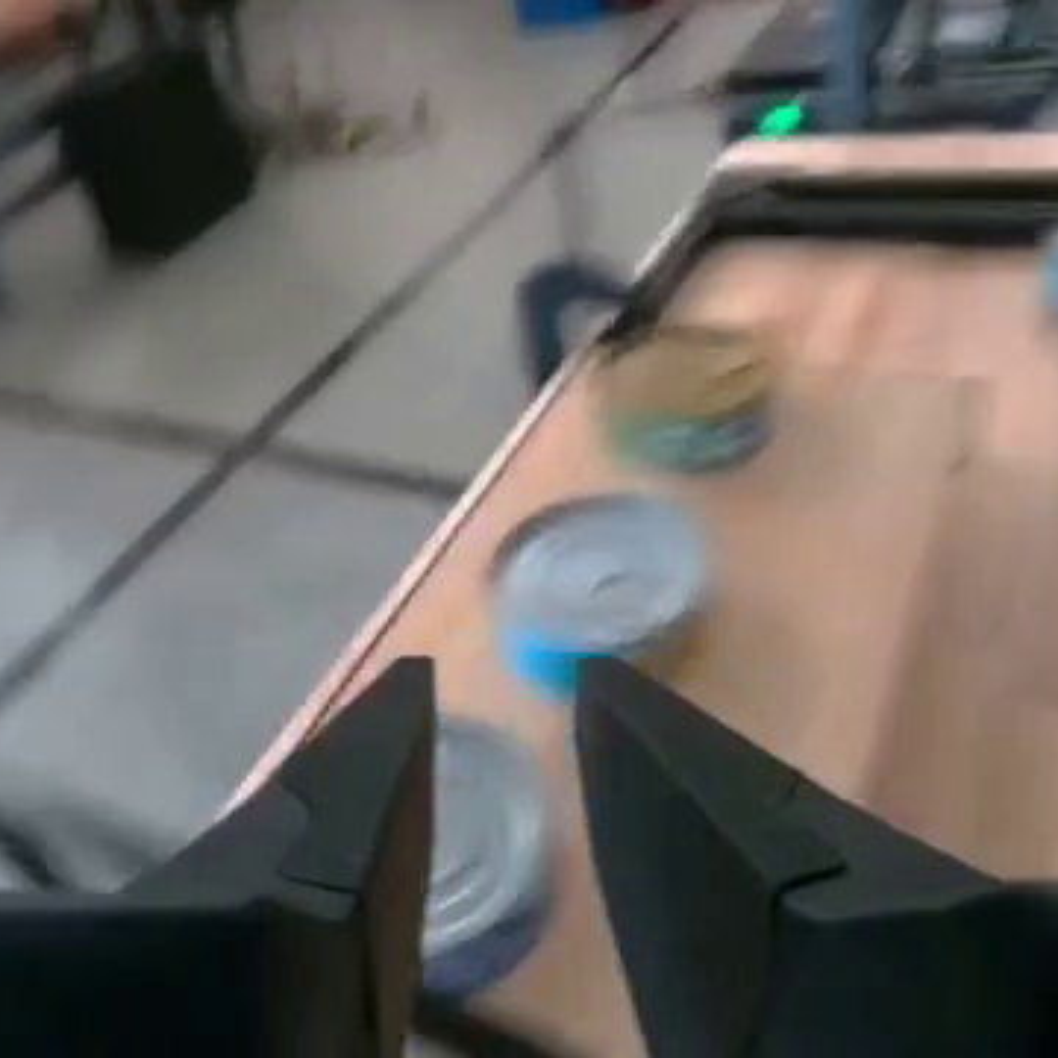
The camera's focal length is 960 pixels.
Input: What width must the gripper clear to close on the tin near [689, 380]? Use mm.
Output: approximately 77 mm
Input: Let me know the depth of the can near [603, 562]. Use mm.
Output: approximately 375 mm
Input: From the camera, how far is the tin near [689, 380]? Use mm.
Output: approximately 458 mm
